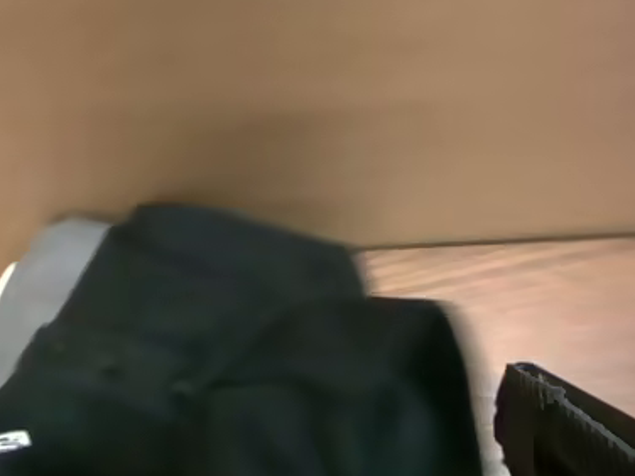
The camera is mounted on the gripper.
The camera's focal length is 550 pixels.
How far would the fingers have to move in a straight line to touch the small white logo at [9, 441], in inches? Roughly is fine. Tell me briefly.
Measured from the fingertips, the small white logo at [9, 441] is 9 in away.
